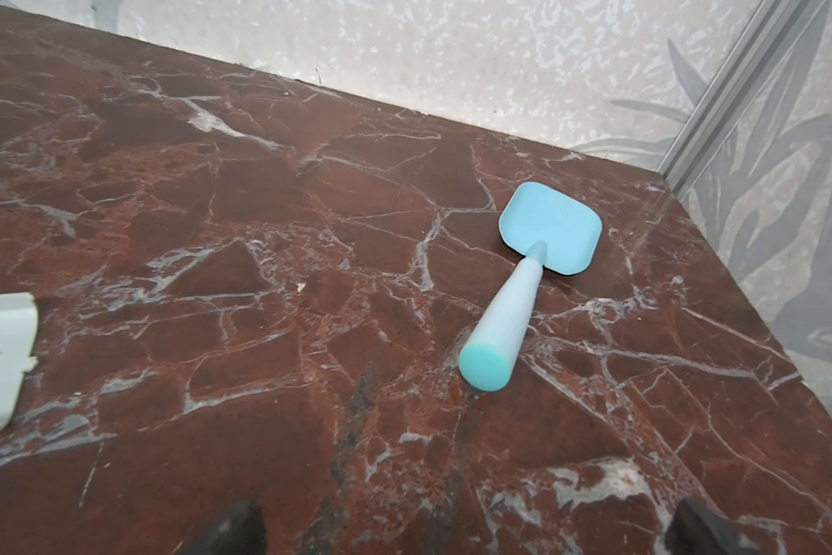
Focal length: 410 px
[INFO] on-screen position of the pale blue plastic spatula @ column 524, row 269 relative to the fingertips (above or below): above
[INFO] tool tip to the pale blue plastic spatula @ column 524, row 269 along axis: 0.167 metres
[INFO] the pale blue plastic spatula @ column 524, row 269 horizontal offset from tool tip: right: 0.041 metres
